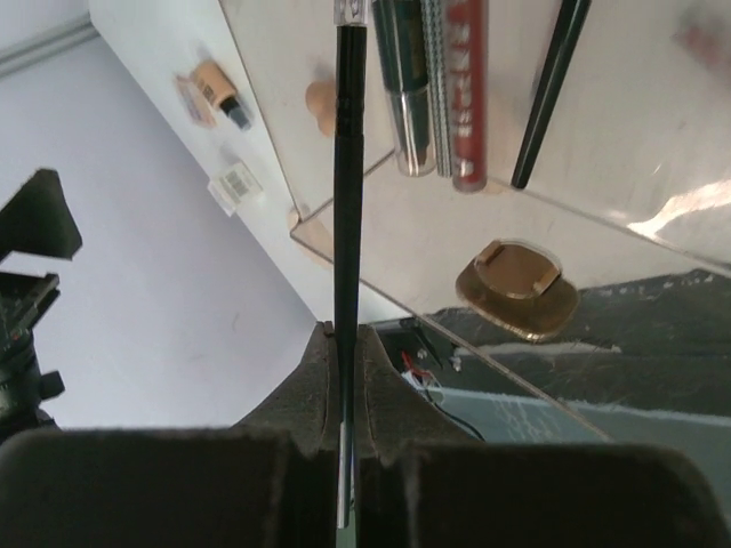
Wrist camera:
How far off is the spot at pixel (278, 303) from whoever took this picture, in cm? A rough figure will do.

99 centimetres

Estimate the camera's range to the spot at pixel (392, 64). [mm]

163 millimetres

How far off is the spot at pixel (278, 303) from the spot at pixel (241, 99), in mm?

465 millimetres

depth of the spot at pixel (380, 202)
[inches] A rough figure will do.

21 inches

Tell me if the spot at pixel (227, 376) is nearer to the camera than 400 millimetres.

No

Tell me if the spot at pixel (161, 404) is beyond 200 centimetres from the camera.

No

